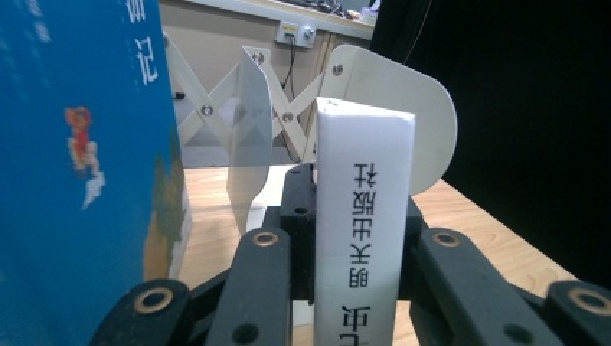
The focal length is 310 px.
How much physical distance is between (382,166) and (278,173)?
327 millimetres

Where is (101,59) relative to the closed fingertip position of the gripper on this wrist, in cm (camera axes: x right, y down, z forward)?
(-8.9, -5.0, 0.7)

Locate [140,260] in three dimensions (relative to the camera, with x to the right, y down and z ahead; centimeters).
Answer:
(-8.3, 4.5, 15.8)

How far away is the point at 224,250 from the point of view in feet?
0.860

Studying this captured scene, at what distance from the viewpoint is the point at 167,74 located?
0.212 m

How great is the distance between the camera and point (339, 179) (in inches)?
2.56

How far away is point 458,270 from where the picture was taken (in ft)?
0.204

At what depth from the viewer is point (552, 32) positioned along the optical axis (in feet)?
3.153

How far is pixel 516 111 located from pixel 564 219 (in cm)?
38.3

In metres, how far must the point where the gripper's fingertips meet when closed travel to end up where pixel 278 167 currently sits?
0.291

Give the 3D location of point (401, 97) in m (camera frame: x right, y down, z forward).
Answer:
(0.066, -0.052, 0.214)

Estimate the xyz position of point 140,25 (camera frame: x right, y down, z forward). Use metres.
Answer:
(-0.086, -0.077, 0.163)

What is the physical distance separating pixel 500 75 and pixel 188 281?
128.0 cm

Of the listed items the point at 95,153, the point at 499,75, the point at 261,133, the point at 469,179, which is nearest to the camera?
the point at 95,153

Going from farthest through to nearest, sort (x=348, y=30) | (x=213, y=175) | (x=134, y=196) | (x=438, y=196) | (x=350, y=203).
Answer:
(x=348, y=30) > (x=438, y=196) > (x=213, y=175) > (x=134, y=196) > (x=350, y=203)

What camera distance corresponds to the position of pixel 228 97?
10.05 inches

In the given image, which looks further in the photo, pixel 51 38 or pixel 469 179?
pixel 469 179

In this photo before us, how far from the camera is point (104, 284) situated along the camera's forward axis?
119 millimetres

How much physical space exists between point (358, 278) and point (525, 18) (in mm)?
1337

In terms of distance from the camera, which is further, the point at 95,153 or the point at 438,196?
the point at 438,196

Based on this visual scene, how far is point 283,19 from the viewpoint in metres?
1.321

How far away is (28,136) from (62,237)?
0.106 ft

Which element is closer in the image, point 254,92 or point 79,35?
point 79,35

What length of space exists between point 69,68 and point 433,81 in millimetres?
178

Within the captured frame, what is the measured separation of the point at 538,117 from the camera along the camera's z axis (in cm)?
100.0

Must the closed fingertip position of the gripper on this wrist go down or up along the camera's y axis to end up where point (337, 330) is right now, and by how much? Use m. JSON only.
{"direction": "down", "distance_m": 0.031}

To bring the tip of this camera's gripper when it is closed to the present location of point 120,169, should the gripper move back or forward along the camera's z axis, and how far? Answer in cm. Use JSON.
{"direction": "forward", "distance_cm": 2.3}
